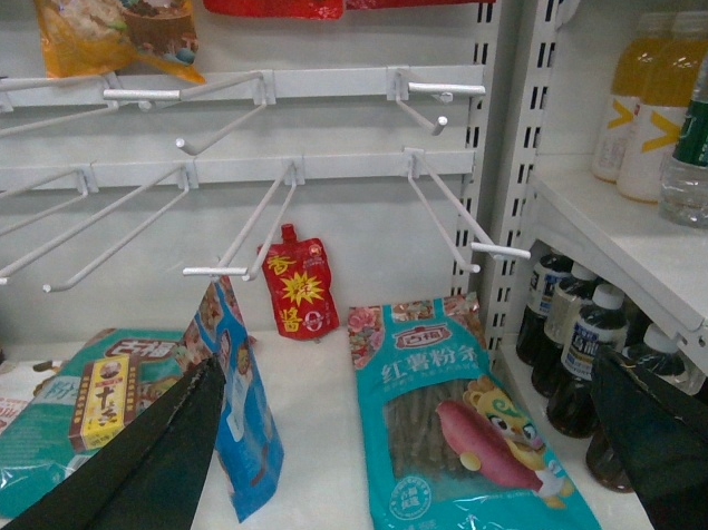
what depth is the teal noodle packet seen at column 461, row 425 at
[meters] Its depth is about 0.458m.
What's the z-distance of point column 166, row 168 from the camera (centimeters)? It's roughly 53.8cm from the lens.
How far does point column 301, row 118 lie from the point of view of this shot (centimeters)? It's about 54.1cm away.
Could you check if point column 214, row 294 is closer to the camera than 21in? yes
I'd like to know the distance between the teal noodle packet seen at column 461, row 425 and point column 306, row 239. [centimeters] That's roughly 32.0cm.
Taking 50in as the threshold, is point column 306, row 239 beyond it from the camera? no
